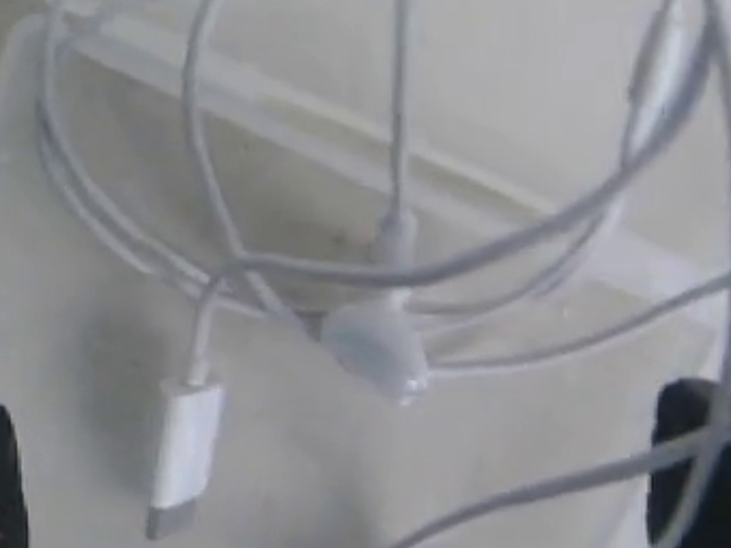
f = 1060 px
the plug at x=181, y=458 distance from viewpoint:
161 mm
camera-to-spot at x=446, y=325 distance:
157 mm
depth reading for the spot at x=181, y=207:
151 mm
measured depth of the spot at x=26, y=372:
157 mm
measured depth of the spot at x=605, y=493:
166 mm
lens-to-spot at x=506, y=527 distance:
166 mm
depth to the spot at x=661, y=276:
157 mm
